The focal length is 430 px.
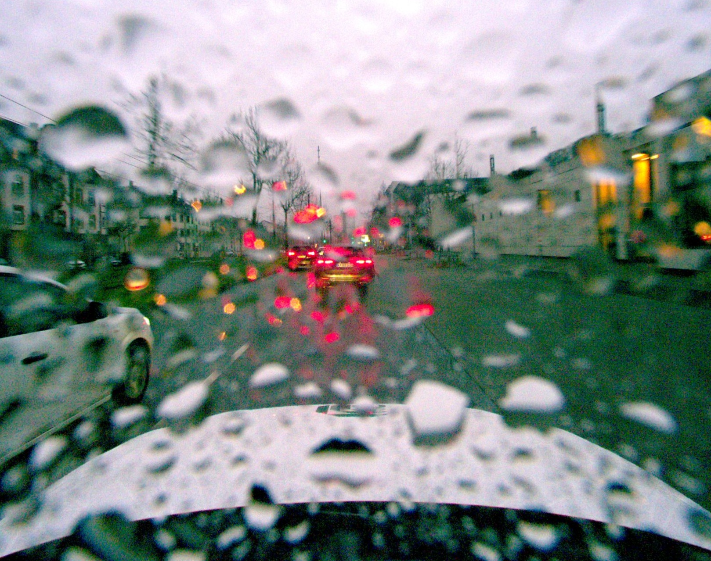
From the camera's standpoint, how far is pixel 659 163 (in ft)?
44.1

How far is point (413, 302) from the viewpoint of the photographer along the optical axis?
11154 mm

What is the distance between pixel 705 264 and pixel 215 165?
21668 millimetres

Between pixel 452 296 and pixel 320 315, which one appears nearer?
pixel 452 296

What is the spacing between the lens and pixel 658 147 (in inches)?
529

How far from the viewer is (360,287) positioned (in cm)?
1256

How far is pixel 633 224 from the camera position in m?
19.2

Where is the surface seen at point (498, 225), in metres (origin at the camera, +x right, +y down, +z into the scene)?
(11.92, -4.66, 35.88)

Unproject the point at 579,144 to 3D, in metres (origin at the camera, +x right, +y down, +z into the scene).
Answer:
(12.41, -7.51, 23.46)

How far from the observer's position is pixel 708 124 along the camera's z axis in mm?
11444

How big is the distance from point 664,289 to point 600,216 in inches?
510

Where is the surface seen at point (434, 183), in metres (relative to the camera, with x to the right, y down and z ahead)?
(4.77, -5.85, 25.54)

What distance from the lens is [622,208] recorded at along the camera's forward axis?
63.5 feet

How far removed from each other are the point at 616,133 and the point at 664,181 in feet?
32.6

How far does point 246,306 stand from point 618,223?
56.7 feet

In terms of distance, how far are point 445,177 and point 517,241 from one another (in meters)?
10.3

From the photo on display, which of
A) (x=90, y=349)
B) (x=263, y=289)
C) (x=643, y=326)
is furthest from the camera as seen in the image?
(x=263, y=289)

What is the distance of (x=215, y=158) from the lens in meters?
23.2

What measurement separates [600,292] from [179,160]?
13088 mm

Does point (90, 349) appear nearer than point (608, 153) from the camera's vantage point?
Yes

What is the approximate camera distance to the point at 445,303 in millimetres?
10374

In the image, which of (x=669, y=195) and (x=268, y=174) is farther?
(x=268, y=174)

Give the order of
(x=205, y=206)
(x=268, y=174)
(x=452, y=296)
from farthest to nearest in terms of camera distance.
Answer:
(x=205, y=206) → (x=268, y=174) → (x=452, y=296)
